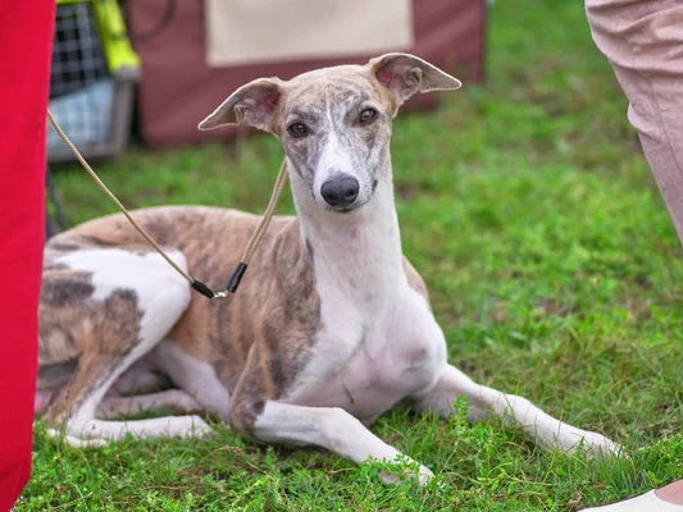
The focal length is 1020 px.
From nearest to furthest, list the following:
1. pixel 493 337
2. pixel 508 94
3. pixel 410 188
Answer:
pixel 493 337
pixel 410 188
pixel 508 94

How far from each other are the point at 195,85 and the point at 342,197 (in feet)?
12.5

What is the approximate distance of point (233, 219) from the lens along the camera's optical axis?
12.7 ft

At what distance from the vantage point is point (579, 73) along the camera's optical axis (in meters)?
7.35

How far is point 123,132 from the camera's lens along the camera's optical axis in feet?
20.5

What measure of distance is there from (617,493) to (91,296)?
1874mm

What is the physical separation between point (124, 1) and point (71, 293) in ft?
10.4

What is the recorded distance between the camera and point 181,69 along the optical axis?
6.39 m

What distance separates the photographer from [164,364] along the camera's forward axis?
3867 millimetres

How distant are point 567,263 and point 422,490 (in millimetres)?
1993

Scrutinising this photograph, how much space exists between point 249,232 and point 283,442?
90 centimetres

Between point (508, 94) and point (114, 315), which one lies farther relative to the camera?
point (508, 94)

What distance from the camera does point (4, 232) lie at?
7.17ft

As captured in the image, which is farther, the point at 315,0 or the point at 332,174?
the point at 315,0

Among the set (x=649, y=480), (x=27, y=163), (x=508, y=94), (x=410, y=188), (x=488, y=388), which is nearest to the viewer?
(x=27, y=163)

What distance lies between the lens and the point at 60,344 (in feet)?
11.7

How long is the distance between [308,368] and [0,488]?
116 centimetres

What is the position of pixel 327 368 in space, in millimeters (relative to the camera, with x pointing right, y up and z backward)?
(-44, -349, -3183)

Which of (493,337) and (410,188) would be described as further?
(410,188)

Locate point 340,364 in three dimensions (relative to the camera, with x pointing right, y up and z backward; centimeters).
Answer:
(0, -34, -318)

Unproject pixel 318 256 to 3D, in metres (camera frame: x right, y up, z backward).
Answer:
(-0.07, 0.00, -3.21)

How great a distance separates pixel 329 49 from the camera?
6539 mm

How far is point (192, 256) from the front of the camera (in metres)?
3.77
